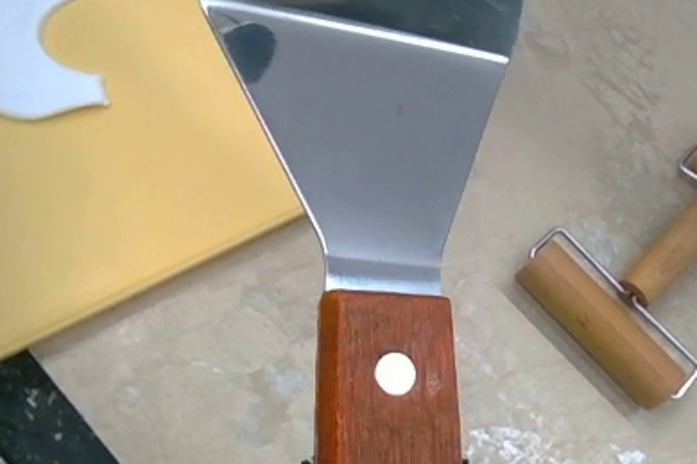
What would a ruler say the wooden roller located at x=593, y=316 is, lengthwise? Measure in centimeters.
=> 10.4
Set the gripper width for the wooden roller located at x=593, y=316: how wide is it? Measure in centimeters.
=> 3.1
